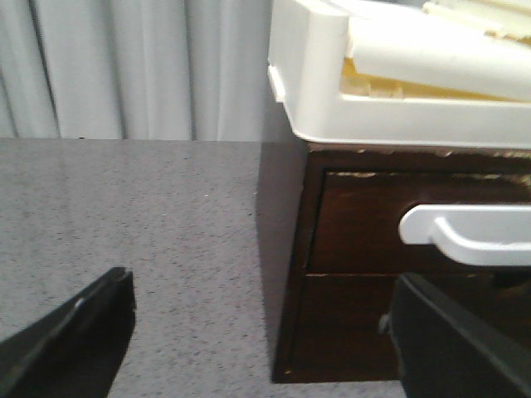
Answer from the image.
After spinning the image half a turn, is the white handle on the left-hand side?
yes
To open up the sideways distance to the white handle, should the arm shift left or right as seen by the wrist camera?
left
